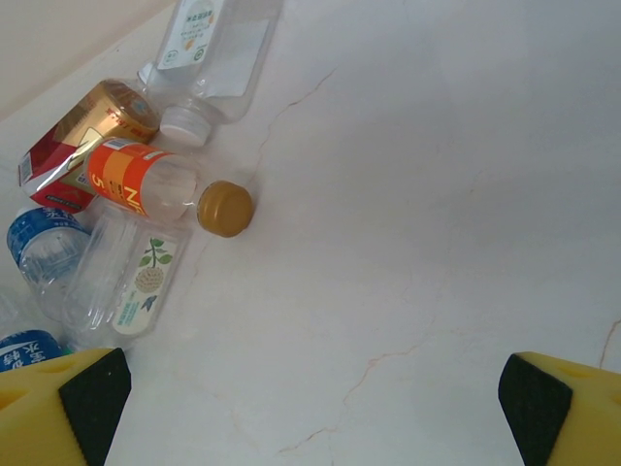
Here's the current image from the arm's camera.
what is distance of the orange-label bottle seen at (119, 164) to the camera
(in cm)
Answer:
30.5 centimetres
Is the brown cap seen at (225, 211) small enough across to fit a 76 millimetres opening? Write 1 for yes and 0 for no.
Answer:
1
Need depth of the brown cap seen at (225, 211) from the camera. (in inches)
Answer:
10.6 inches
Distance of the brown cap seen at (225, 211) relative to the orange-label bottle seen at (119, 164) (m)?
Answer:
0.107 metres
